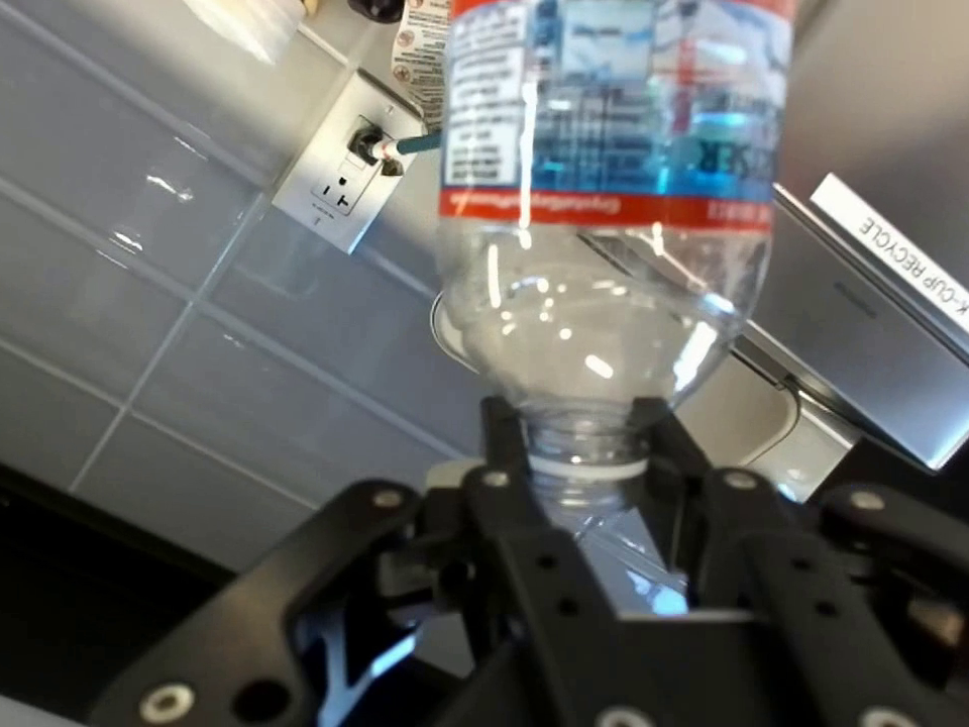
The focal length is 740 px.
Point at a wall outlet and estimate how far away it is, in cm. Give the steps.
Position in the image: (334, 190)
Edges: (313, 137), (393, 190)
Size in the image = √((393 − 313)² + (190 − 137)²) = 96 px
Actual size ≈ 6.7 cm
Depth = focal length × actual size / size in the image = 740 × 6.7 / 96 = 51.6 cm
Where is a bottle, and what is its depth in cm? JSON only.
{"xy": [617, 94], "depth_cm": 13.0}
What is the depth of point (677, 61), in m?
0.128
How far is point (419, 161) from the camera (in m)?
0.545
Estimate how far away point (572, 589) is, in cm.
9.1
